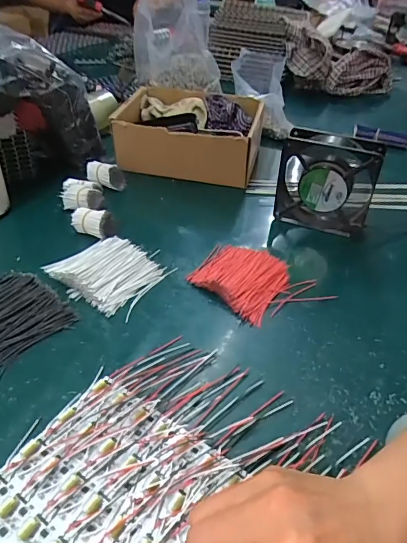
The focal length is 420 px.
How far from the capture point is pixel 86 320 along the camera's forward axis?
42.6cm

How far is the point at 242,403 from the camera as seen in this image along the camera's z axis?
0.36 metres

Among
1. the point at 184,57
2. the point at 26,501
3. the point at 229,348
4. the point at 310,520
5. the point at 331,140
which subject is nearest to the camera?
the point at 310,520

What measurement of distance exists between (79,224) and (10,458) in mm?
290

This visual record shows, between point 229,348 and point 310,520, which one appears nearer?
point 310,520

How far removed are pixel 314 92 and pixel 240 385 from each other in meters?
0.86

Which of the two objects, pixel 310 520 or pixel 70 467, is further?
pixel 70 467

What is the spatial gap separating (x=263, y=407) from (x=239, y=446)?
43 mm

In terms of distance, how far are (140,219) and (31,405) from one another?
0.29m

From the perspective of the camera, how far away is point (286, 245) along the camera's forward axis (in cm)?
57.4

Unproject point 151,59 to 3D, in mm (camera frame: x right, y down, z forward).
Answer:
(-81, -326, 649)

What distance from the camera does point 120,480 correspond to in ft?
0.99

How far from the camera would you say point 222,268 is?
1.576 feet

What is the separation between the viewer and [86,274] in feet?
1.48

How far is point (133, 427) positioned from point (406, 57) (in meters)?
1.51

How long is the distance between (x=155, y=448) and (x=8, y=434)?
11.6cm

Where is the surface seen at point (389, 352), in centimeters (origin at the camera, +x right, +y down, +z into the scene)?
(17.9, 7.8, 40.8)

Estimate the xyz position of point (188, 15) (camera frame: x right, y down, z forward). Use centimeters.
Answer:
(-2.1, -36.1, 59.3)

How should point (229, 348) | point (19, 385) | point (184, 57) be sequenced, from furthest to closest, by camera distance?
1. point (184, 57)
2. point (229, 348)
3. point (19, 385)

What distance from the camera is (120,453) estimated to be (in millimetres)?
319

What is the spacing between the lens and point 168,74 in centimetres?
69.7

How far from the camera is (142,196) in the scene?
24.20 inches

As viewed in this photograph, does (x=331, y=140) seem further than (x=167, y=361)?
Yes
